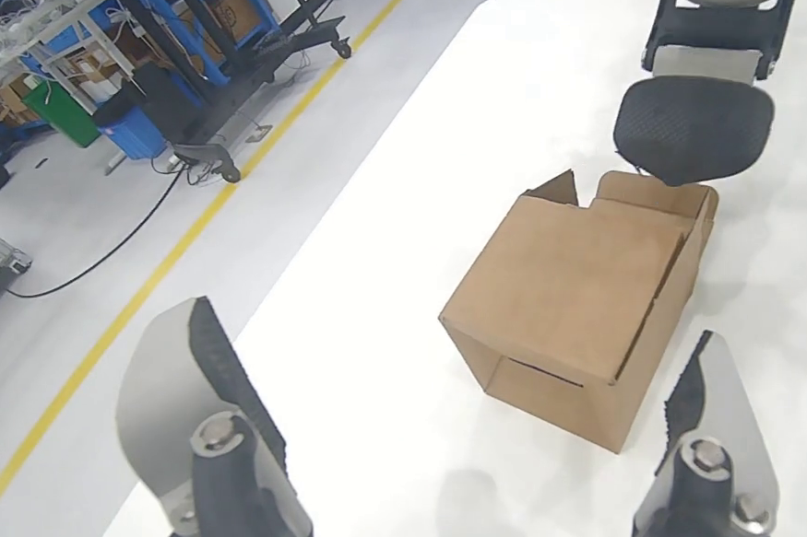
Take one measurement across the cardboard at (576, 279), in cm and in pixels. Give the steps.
Real size ≈ 13.8 cm
Endpoints: (519, 408), (624, 172)
Apparent size = √((624 - 519)² + (408 - 172)²) = 258 px
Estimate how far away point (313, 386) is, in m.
0.297
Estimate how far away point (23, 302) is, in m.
2.001
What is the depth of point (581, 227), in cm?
20.2
